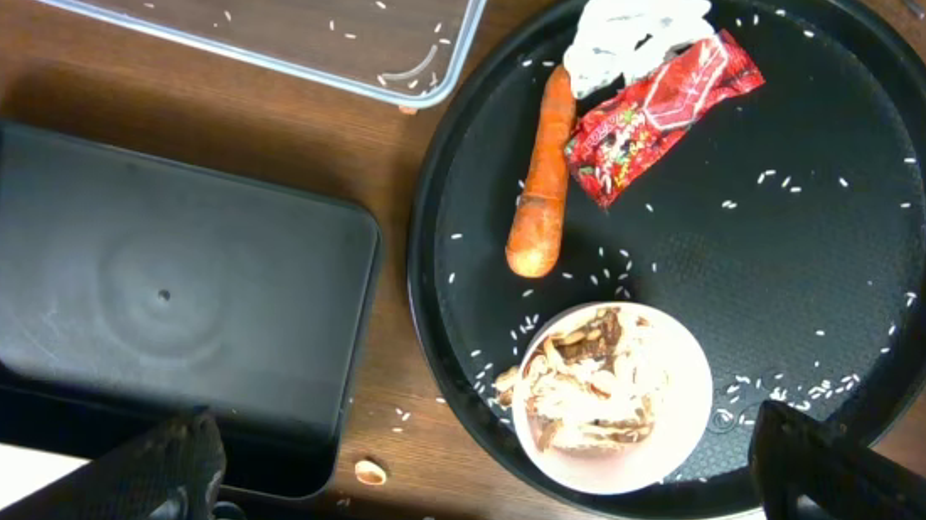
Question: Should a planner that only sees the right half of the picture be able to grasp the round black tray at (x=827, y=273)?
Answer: yes

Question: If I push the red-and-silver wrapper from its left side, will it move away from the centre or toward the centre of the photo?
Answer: away from the centre

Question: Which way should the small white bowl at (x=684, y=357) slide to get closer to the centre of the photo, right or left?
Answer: left

